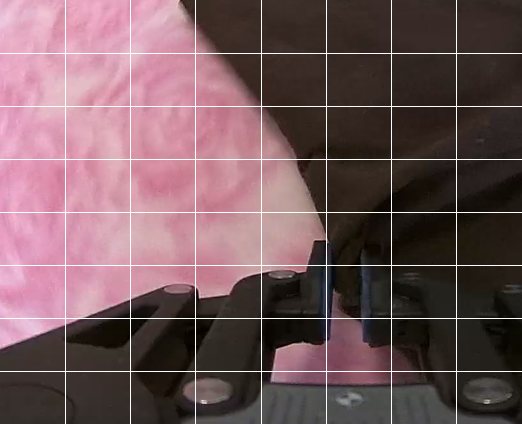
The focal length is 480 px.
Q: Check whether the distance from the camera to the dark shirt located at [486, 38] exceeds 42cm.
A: No
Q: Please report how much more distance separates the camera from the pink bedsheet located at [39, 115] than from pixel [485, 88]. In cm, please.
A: 9.6
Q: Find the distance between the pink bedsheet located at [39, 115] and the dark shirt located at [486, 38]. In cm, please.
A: 25.9
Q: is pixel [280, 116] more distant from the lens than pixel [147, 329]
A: Yes
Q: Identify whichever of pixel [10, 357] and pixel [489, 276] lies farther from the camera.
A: pixel [489, 276]
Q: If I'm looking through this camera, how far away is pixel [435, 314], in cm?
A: 8.5
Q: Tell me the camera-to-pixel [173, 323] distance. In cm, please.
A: 8.6
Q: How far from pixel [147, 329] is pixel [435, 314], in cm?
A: 5.3
